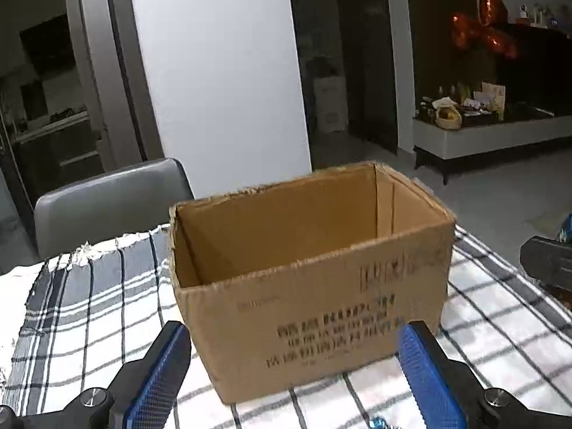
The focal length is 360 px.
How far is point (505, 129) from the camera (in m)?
2.233
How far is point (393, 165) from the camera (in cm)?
266.5
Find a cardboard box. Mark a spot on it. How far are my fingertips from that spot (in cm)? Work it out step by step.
Where the fingertips would meet: at (293, 326), depth ≈ 13.1 cm
Cardboard box: at (297, 282), depth ≈ 25.6 cm
Forward = object depth - fingertip depth = 25.6 - 13.1 = 12.5 cm
Right of the fingertips ≈ 0.2 cm
Down from the fingertips ≈ 0.1 cm
Straight-line distance = √(forward² + right² + down²) = √(12.5² + 0.2² + 0.1²) = 12.5 cm
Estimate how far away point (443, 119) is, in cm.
209.9
